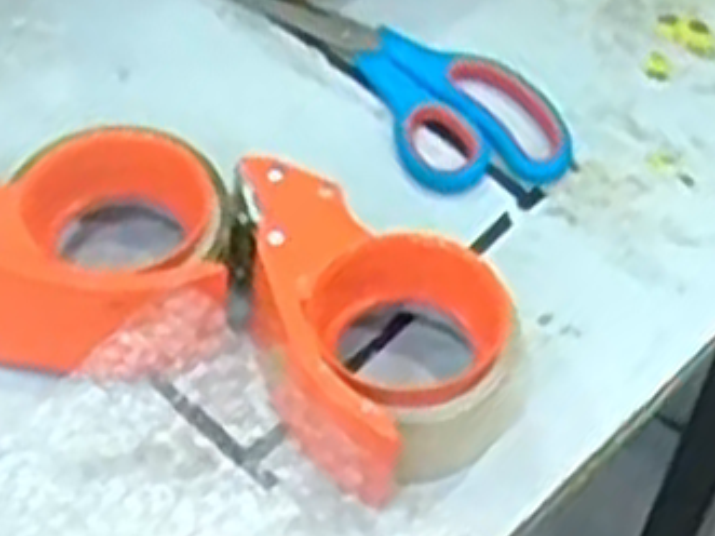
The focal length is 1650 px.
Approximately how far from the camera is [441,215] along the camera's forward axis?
750mm

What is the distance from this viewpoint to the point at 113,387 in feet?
2.171

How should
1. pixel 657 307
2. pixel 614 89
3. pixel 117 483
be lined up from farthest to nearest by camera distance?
pixel 614 89
pixel 657 307
pixel 117 483

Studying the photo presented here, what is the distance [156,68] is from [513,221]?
18.8 cm

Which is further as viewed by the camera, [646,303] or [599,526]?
[599,526]

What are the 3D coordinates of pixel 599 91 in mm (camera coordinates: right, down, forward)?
(117, -85, 797)

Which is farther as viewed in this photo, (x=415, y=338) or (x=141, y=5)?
(x=141, y=5)

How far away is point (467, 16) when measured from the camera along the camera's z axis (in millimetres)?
822

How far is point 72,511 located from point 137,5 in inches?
11.08

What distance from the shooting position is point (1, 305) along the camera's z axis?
0.653 meters

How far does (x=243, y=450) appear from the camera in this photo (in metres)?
0.663

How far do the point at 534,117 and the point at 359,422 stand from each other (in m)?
0.215

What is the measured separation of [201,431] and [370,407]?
0.079m

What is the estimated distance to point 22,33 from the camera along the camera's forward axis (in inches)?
30.89

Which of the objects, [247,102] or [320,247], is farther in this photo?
[247,102]

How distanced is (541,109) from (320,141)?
105 millimetres

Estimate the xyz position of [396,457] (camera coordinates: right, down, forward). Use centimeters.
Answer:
(1.5, 7.1, 62.2)

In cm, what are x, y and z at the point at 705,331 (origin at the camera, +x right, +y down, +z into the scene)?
(15.3, 2.8, 72.5)

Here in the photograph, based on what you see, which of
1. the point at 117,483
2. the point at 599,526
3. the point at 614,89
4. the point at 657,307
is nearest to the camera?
the point at 117,483

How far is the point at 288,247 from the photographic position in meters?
0.662

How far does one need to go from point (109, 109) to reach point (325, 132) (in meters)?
0.103

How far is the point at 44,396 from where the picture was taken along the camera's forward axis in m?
0.671

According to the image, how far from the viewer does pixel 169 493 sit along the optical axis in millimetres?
654
